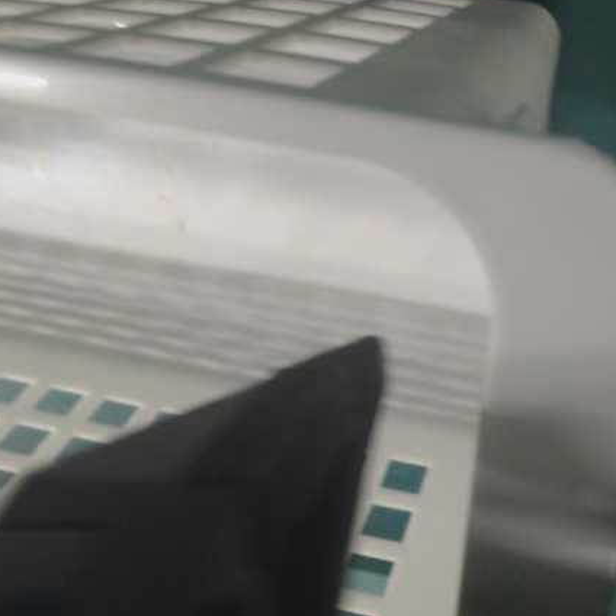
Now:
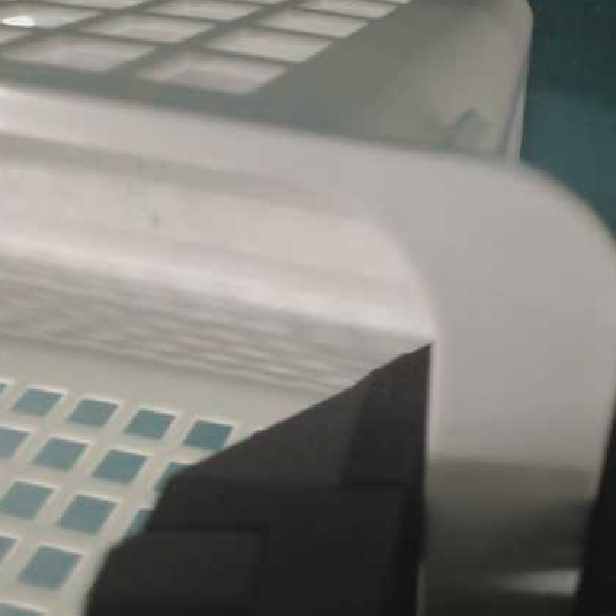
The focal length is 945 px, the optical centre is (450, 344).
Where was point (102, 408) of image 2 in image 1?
out of view
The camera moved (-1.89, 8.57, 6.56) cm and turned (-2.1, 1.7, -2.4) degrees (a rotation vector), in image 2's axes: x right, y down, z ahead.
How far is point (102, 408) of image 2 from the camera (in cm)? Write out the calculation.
Same point in image 1: out of view, so can't triangulate
Depth ≈ 24.3 cm
